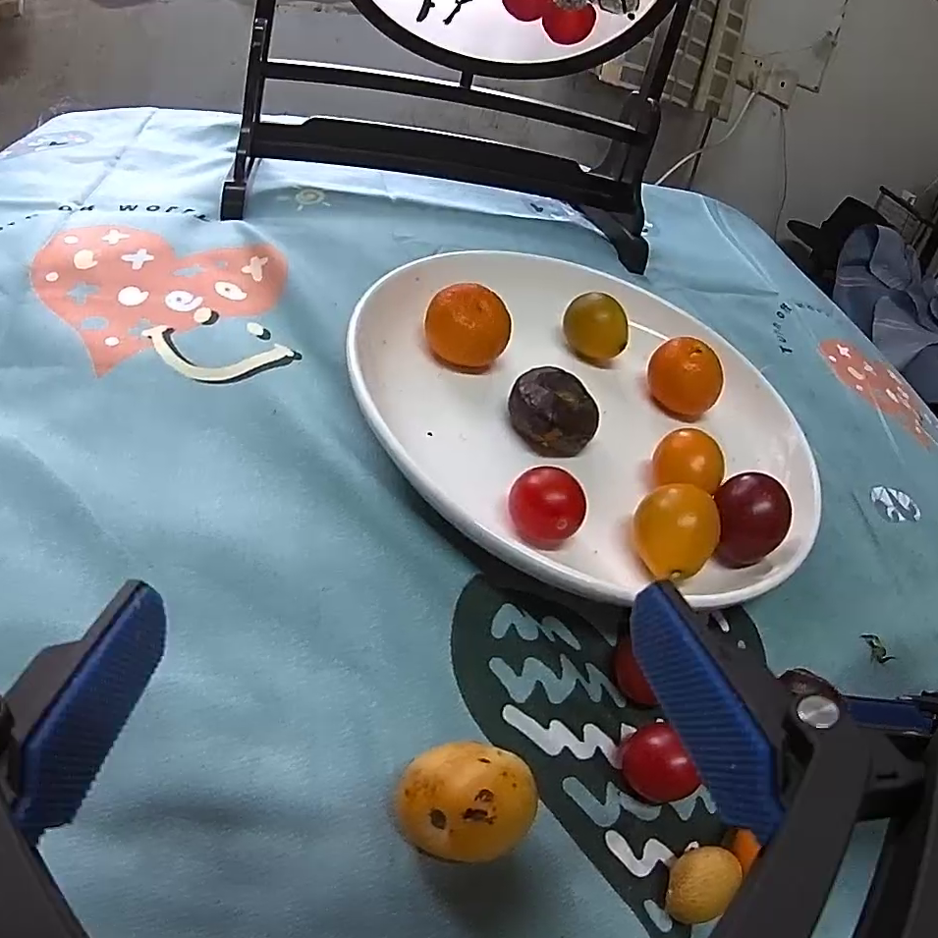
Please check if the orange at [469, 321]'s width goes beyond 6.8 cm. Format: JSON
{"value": false}
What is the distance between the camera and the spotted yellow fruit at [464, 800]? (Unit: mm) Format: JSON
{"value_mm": 133}
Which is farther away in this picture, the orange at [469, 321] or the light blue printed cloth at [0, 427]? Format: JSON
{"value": "orange"}
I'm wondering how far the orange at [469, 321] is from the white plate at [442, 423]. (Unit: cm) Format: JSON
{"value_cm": 5.5}
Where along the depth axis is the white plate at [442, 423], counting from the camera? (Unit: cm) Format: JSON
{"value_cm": 27.8}
